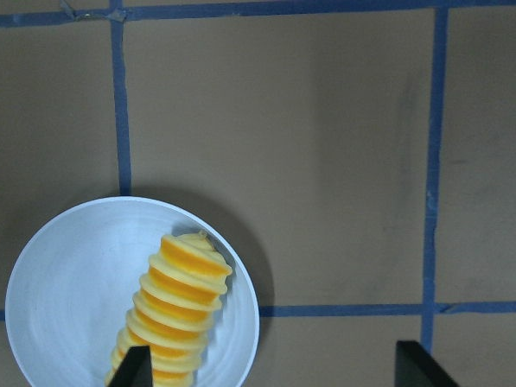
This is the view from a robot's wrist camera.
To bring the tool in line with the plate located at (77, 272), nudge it left.
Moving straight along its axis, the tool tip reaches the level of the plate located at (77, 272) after 6.8 in.
